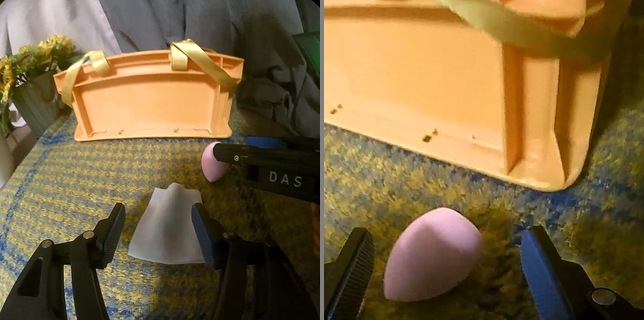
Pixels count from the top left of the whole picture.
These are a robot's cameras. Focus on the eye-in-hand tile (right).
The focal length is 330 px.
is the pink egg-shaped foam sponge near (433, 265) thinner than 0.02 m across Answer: No.
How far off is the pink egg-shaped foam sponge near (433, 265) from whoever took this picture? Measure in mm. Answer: 141 mm.
